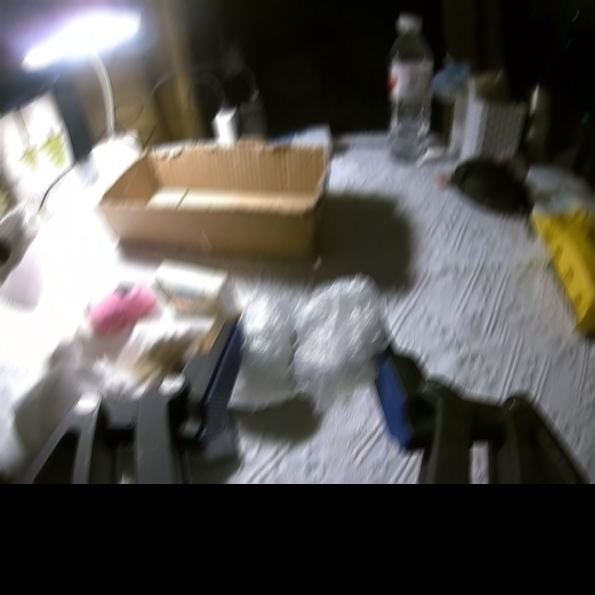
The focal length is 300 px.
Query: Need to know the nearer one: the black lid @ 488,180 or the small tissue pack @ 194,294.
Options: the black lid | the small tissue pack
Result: the small tissue pack
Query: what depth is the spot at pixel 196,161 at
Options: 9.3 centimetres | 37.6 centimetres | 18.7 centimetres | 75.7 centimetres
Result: 37.6 centimetres
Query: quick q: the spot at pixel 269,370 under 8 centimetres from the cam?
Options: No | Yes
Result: No
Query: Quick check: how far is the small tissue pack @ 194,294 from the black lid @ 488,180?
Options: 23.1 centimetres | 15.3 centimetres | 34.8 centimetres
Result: 34.8 centimetres
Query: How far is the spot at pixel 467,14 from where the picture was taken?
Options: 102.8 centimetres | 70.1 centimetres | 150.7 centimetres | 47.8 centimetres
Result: 47.8 centimetres
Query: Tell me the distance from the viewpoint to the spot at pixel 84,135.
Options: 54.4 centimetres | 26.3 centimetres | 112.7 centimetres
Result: 54.4 centimetres
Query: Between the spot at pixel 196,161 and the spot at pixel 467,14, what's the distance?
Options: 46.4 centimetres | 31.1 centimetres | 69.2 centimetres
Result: 69.2 centimetres
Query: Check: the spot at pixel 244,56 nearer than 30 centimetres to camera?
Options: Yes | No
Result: No
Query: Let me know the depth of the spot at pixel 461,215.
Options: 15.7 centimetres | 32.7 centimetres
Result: 32.7 centimetres
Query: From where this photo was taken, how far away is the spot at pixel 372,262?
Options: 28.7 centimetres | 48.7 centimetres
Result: 28.7 centimetres
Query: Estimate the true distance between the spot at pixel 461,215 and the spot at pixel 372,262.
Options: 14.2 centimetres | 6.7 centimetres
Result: 14.2 centimetres
